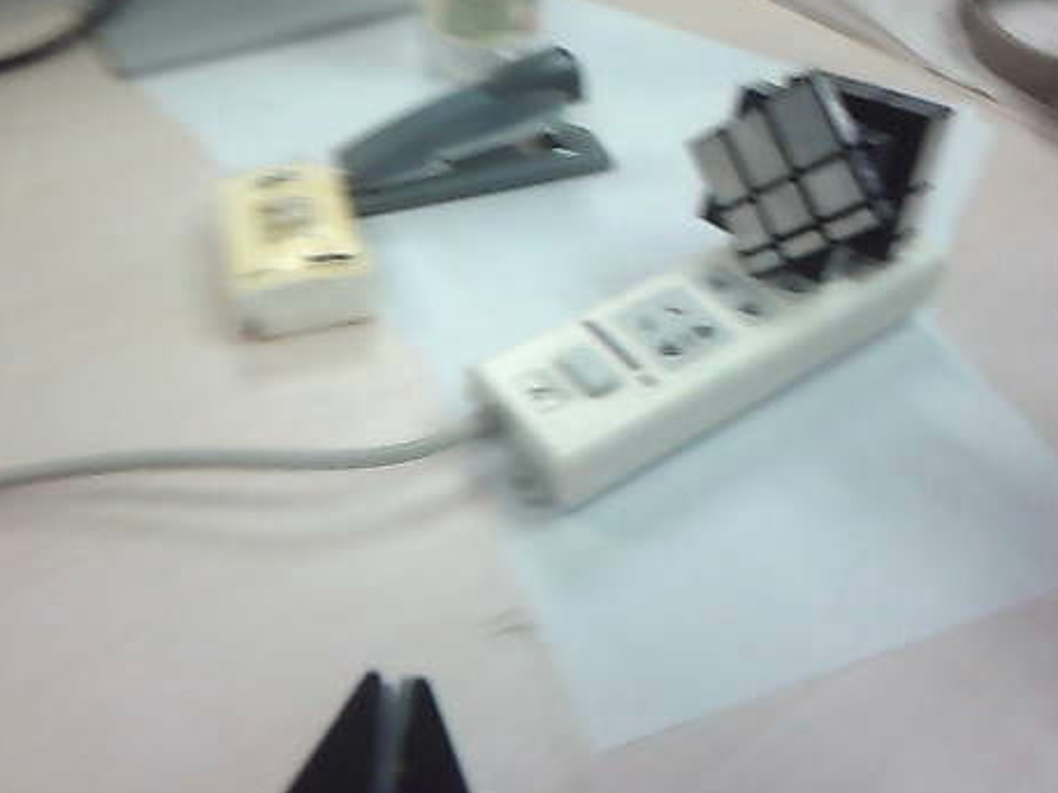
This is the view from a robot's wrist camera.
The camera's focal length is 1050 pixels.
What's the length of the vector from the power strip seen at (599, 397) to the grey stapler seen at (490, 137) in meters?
0.166

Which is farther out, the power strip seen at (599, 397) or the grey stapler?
grey stapler

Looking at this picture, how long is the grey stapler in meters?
0.100

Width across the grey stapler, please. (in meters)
0.049

